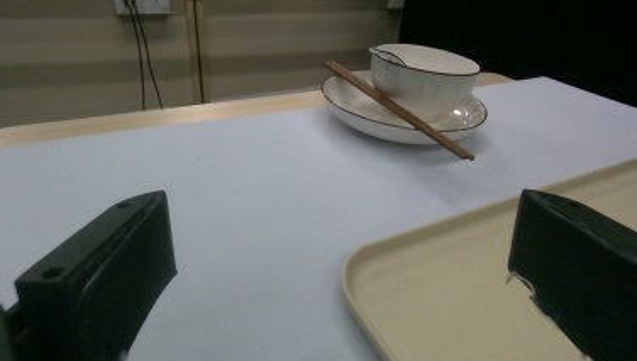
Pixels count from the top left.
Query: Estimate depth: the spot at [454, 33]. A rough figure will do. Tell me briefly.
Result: Approximately 140 cm.
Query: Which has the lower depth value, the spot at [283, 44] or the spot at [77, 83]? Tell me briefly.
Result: The spot at [77, 83] is closer.
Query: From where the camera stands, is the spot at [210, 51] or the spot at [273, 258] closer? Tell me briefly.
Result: Going with the spot at [273, 258].
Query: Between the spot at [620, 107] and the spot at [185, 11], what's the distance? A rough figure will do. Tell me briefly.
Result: 130 cm or so.
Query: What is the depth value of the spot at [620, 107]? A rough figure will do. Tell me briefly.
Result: I'd say 54 cm.
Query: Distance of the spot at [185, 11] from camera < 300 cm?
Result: Yes
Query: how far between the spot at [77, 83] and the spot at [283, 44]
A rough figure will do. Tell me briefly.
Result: 81 cm
